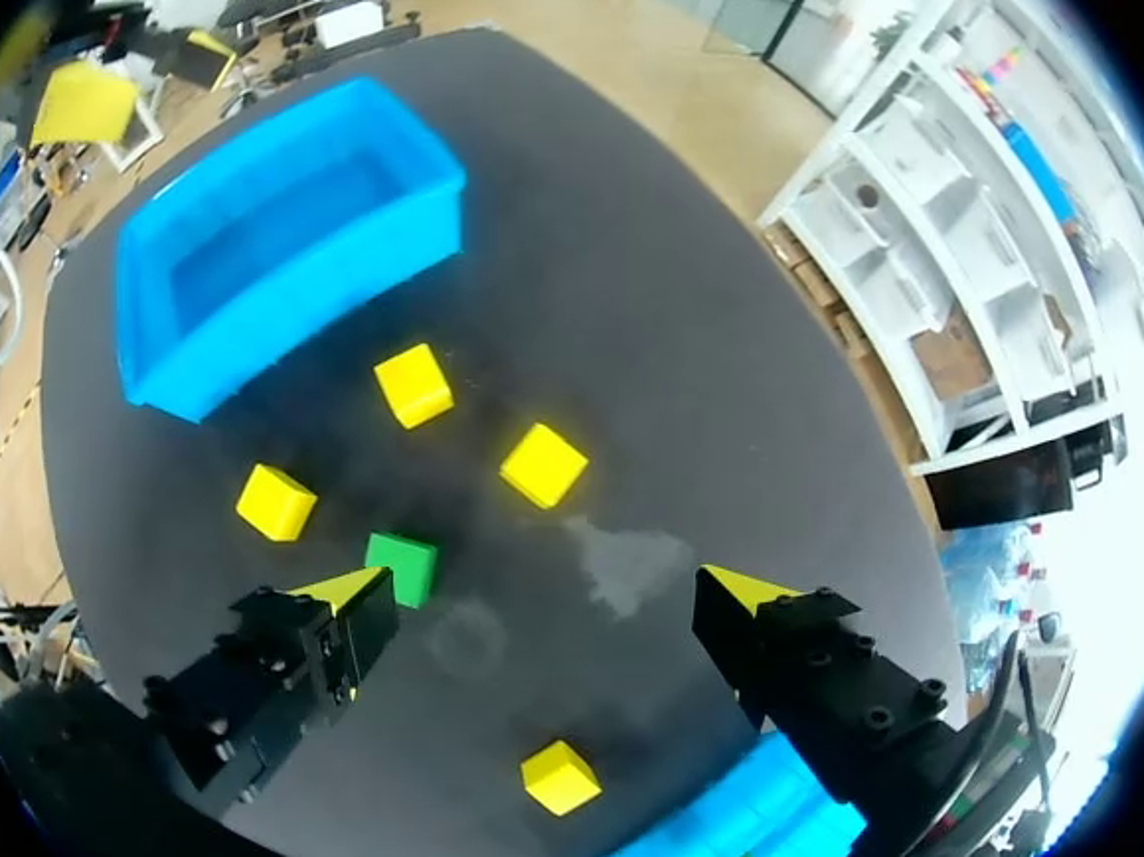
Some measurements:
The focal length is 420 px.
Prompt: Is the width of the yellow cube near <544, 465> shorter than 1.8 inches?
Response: yes

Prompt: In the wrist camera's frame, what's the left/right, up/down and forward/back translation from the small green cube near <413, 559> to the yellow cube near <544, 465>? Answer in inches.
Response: 2.4 to the right; 1.7 up; 0.8 forward

